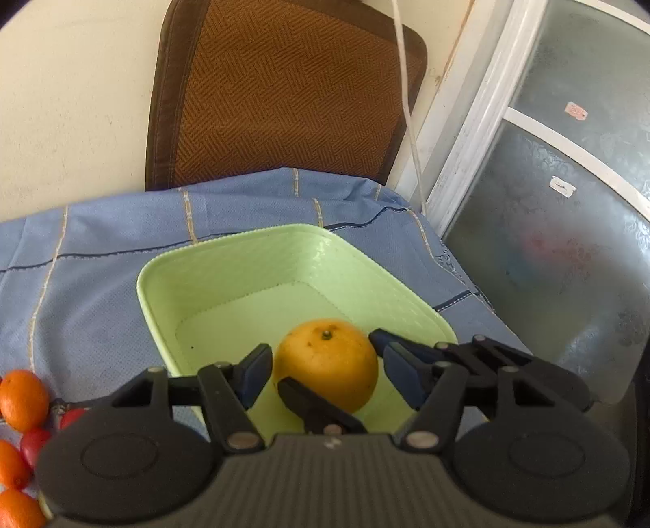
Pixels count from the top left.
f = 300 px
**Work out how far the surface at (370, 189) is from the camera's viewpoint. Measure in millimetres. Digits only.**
474

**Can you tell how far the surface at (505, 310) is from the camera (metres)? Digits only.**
0.449

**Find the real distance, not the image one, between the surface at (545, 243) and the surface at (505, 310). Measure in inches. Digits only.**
5.3

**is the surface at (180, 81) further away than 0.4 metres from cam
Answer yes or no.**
no

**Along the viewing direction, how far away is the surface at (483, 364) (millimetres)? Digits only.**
140

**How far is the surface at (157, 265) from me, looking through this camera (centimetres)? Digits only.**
17.3

